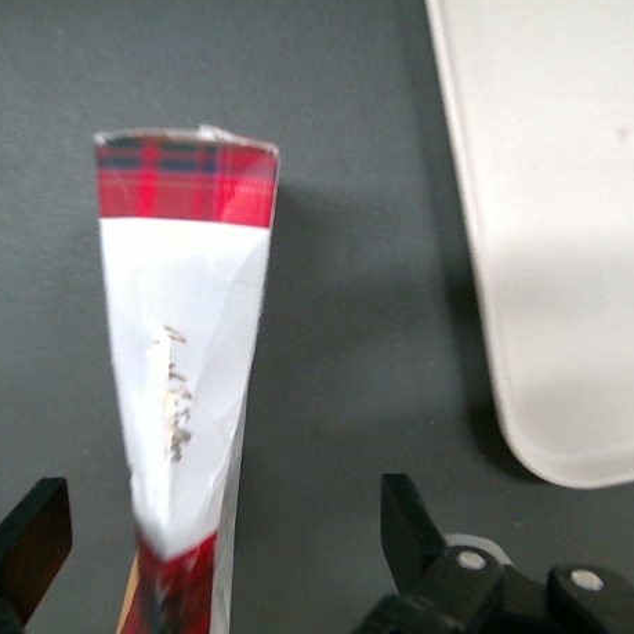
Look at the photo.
Question: From the wrist camera view, how far is the cream tray seen at column 590, row 220 from the fingertips?
Answer: 17.5 cm

Question: the box seen at column 180, row 344 less than 20 cm from the end effector fingertips
Return a boolean.
Answer: true

